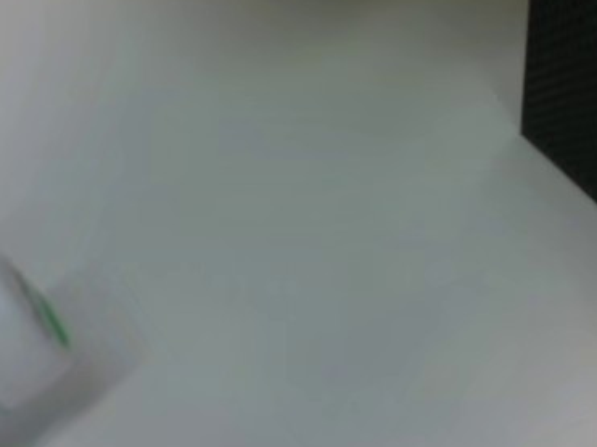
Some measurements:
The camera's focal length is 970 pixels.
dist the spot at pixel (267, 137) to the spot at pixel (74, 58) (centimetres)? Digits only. 6.2
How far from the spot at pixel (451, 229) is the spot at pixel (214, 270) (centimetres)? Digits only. 6.0
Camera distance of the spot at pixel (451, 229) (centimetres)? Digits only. 23.9
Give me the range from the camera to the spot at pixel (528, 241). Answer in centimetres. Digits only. 23.4
